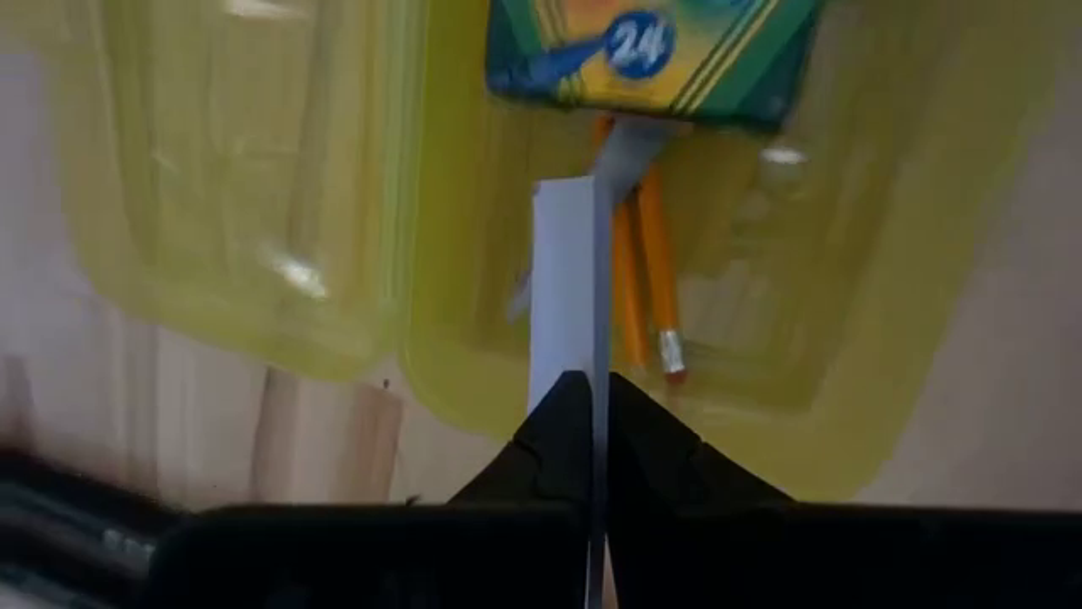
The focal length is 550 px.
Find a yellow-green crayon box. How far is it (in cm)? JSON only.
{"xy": [697, 60], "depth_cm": 12.1}
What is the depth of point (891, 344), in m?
0.166
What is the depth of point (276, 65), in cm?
17.7
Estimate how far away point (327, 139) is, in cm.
18.1
